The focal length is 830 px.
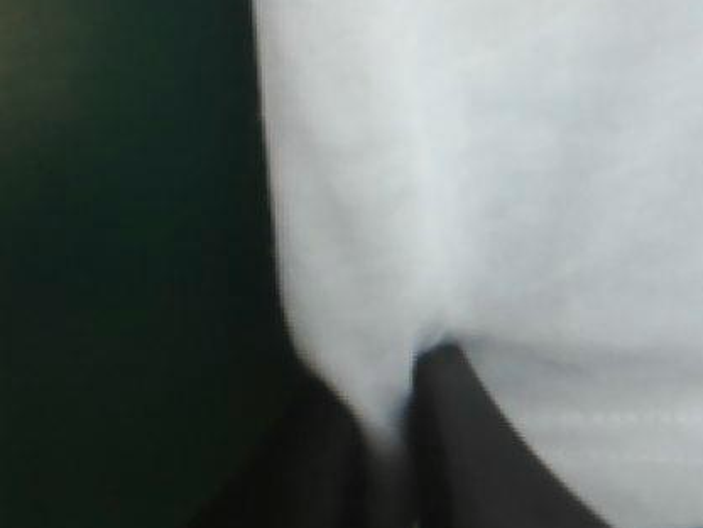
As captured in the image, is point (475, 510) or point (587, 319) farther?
point (587, 319)

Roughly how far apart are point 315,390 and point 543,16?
54mm

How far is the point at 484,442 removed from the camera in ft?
0.295

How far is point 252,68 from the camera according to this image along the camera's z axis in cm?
9.8

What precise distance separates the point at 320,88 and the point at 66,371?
0.054m

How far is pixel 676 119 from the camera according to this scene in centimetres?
10.8

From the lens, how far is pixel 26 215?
0.106 m

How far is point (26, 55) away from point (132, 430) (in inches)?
2.16

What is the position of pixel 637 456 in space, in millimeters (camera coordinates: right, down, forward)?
(44, 30, 132)

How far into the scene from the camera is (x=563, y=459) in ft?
0.431

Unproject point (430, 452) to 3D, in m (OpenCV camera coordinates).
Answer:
(0.009, 0.021, 0.095)

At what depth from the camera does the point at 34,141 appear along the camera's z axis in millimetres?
102

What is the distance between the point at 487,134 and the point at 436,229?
0.046 ft

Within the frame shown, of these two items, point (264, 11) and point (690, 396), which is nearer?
point (264, 11)

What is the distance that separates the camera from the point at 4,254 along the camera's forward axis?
10.9 cm

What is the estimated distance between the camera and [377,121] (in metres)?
0.100

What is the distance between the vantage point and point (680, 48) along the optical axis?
0.341 feet

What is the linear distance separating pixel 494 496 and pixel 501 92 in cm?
4.9

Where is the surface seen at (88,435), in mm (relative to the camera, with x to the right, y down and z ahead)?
(-37, 24, 124)

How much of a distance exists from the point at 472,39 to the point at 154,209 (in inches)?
1.77
